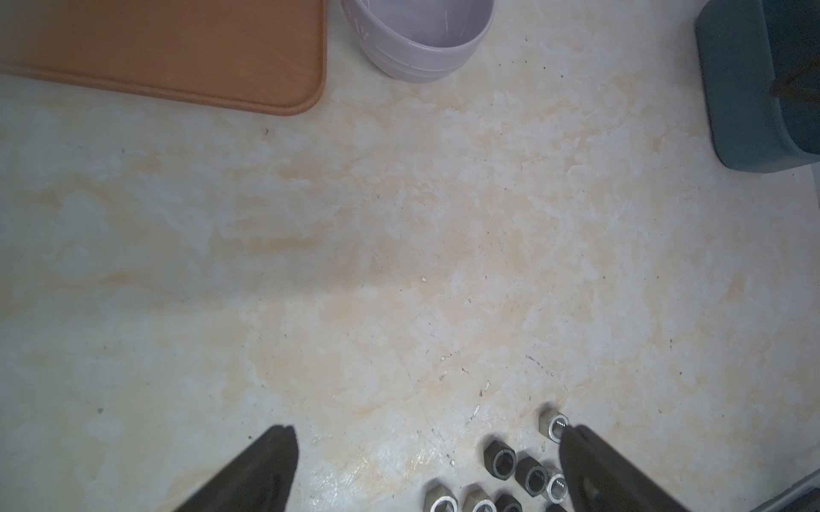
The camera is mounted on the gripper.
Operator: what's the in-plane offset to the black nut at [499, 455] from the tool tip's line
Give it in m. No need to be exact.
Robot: Right 0.07 m, then down 0.15 m.
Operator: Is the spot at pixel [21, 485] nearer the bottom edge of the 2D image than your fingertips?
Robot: Yes.
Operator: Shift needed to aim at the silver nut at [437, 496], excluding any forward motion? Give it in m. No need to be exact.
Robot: Right 0.01 m, then down 0.16 m.
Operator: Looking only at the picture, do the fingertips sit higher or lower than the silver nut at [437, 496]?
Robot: Higher.
